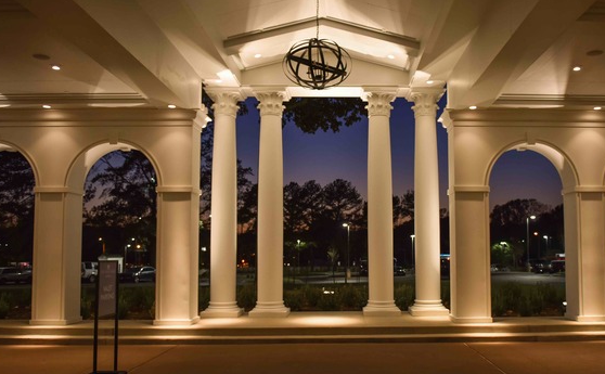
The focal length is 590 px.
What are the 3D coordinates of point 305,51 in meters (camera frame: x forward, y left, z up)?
(14.23, -0.07, 3.26)

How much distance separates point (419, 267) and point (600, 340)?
4485 millimetres

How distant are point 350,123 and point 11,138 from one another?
11.9m

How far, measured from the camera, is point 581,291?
46.1 feet

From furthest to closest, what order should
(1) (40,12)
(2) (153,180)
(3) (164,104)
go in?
(2) (153,180)
(3) (164,104)
(1) (40,12)

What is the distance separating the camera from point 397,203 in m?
50.7

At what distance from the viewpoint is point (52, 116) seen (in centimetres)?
1470

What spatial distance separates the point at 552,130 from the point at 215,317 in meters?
9.67

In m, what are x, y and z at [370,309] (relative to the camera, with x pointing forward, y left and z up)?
(15.21, -1.76, -3.17)

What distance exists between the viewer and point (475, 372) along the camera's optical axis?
32.3 ft

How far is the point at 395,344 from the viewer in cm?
1280

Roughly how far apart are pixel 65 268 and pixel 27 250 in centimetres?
2840

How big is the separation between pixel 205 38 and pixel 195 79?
6.48ft

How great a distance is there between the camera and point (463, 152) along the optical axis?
1422 cm

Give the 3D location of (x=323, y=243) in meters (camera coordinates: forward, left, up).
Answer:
(49.30, -1.77, -4.71)

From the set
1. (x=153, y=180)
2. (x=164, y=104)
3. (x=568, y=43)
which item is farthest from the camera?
(x=153, y=180)

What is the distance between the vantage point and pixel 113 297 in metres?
9.34

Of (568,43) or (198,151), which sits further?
(198,151)

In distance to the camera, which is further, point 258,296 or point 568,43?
point 258,296

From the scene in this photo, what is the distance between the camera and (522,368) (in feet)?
33.1

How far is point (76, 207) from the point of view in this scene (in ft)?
49.4

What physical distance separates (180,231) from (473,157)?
7.30 m

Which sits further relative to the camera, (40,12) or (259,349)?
(259,349)
